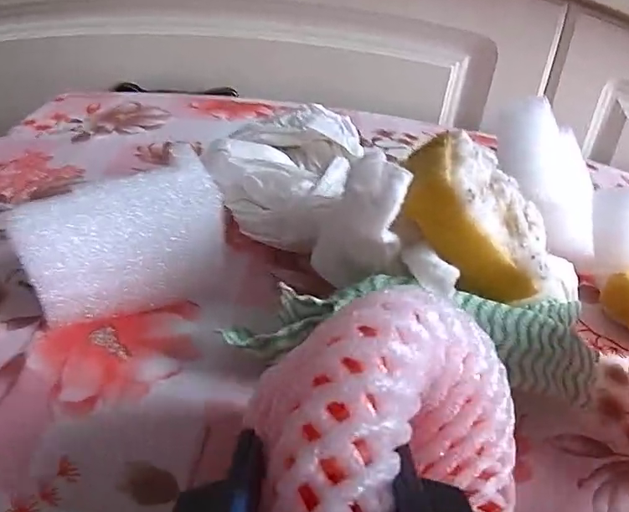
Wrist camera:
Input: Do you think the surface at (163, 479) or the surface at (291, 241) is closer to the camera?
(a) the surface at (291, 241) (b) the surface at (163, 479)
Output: (b) the surface at (163, 479)
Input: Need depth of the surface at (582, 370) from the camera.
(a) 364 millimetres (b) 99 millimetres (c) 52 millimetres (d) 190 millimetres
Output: (d) 190 millimetres
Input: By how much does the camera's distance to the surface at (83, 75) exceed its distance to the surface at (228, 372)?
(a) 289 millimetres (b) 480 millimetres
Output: (a) 289 millimetres
